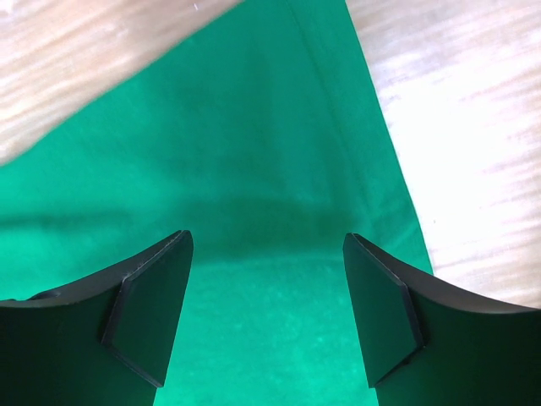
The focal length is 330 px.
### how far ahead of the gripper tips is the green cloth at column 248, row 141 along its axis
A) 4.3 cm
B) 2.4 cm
A) 4.3 cm

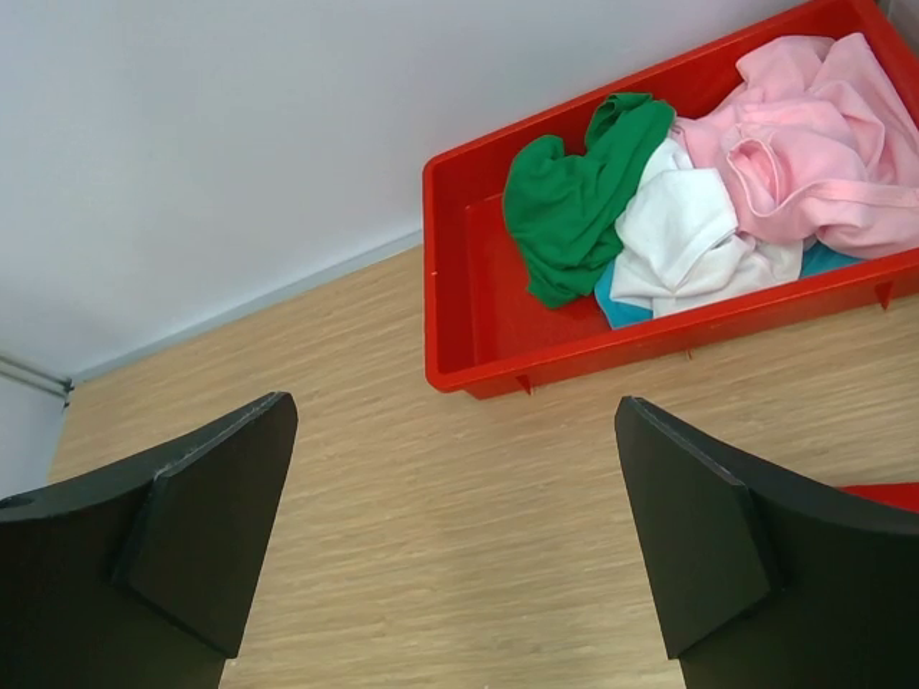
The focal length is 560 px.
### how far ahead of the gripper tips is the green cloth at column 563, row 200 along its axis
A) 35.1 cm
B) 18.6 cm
A) 35.1 cm

